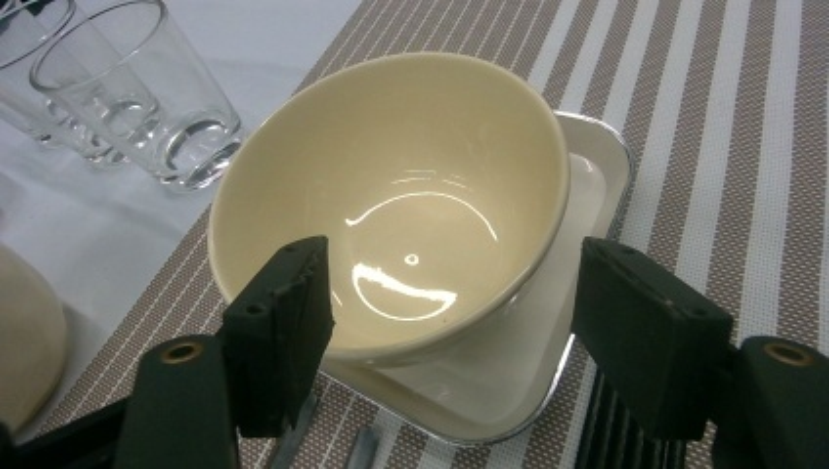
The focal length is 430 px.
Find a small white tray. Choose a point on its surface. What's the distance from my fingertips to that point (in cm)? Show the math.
Where the fingertips would meet: at (447, 267), depth: about 11.2 cm
Small white tray: at (470, 395), depth: about 16.0 cm
Forward = object depth - fingertip depth = 16.0 - 11.2 = 4.8 cm
Right of the fingertips: about 1.3 cm
Down from the fingertips: about 5.2 cm
Total distance = sqrt(forward^2 + right^2 + down^2) = sqrt(4.8^2 + 1.3^2 + 5.2^2) = 7.2 cm
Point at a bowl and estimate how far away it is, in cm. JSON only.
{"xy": [407, 161], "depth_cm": 19.7}
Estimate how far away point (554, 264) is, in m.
0.18
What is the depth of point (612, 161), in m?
0.19
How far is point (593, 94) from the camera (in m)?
0.23
